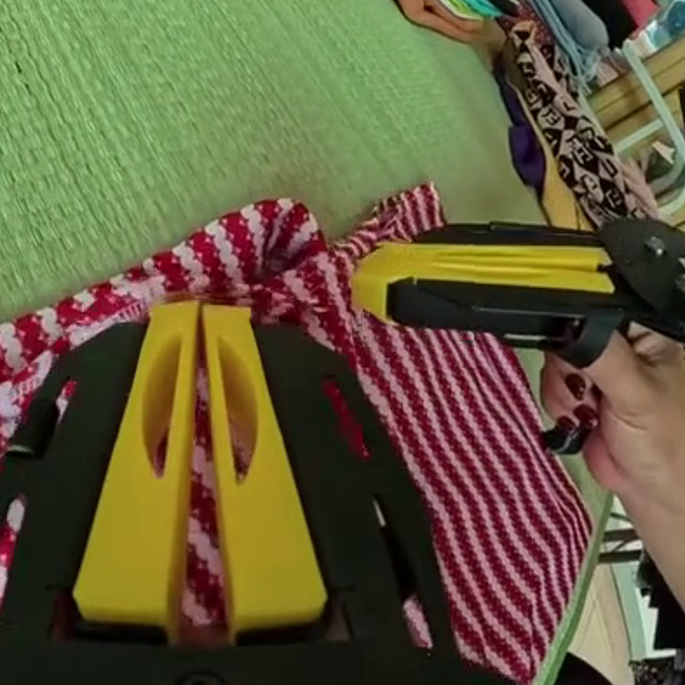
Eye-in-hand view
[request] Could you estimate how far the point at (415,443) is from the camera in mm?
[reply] 347 mm or so.
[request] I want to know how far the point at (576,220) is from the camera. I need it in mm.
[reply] About 765 mm from the camera.
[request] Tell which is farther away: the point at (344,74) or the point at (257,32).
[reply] The point at (344,74), I'd say.
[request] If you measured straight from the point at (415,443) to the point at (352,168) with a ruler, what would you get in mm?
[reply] roughly 237 mm
